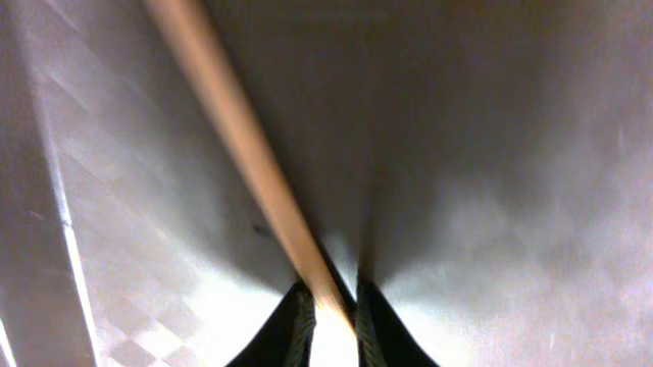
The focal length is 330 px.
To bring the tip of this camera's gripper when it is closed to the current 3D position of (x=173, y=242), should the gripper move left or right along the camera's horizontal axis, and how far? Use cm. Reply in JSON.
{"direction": "left", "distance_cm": 4.1}

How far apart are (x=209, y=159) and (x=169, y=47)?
2.6 cm

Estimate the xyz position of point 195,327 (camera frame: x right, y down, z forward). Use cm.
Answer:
(-4.1, 4.4, 10.0)

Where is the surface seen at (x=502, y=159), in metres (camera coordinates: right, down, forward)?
(0.041, -0.006, 0.077)

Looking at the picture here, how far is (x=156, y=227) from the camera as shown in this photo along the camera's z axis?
0.286 feet

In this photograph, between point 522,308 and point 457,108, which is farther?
point 522,308

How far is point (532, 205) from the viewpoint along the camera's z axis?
82mm

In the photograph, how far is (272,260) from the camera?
0.090m

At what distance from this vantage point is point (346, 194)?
0.268 feet

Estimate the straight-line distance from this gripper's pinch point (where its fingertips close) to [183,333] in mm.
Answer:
46

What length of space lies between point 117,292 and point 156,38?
0.072 meters

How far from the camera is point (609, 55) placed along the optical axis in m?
0.068

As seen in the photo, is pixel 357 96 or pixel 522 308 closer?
pixel 357 96

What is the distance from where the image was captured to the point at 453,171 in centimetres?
7.9

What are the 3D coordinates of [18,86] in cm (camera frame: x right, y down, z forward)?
(-6.9, -2.2, 7.3)

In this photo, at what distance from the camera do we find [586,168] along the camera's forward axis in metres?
0.078

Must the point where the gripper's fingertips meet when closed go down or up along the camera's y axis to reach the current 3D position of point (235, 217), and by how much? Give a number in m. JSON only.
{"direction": "up", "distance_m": 0.025}

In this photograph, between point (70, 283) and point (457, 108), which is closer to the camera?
point (457, 108)

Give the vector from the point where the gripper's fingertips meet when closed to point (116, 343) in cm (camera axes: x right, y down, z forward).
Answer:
(-6.6, 1.7, 0.8)

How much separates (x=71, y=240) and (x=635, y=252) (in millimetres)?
150

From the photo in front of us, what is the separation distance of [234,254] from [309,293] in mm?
24

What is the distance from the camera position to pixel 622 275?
0.292 feet

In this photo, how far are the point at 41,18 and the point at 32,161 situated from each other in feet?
0.110

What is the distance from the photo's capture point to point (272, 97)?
0.073 meters

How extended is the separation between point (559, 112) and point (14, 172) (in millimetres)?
129
